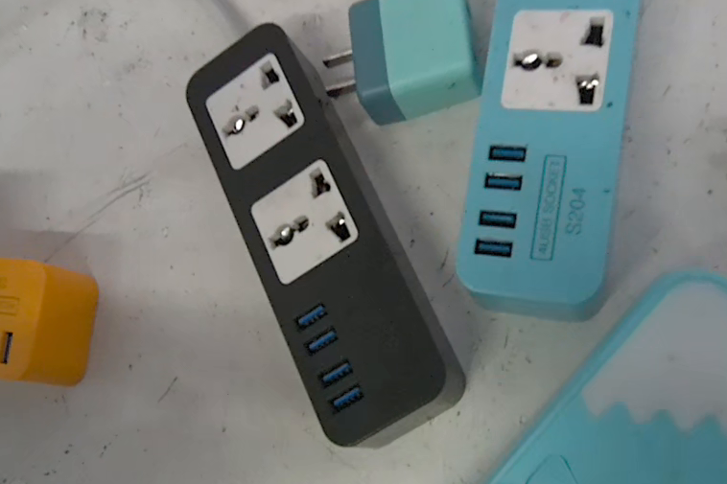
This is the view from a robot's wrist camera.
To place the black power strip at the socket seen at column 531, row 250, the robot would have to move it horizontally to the right in the image.
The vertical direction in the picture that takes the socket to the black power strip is down.
